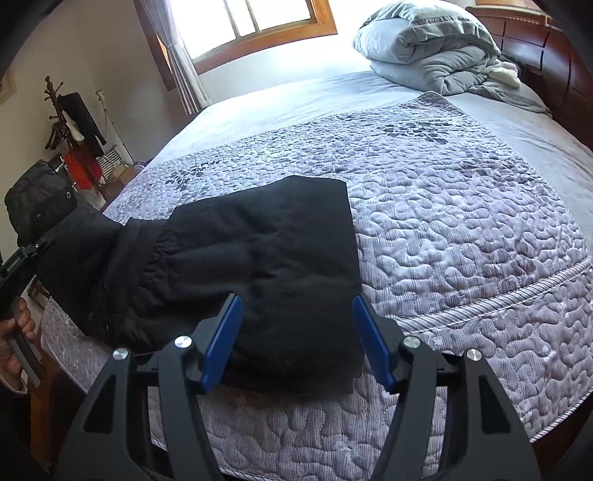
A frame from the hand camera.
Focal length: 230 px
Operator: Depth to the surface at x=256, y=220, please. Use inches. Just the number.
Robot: 9
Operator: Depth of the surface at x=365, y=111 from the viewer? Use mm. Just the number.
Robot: 565
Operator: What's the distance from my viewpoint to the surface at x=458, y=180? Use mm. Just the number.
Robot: 267
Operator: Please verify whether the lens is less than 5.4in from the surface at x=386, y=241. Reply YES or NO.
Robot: NO
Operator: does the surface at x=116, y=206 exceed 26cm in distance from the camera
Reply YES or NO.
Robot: YES
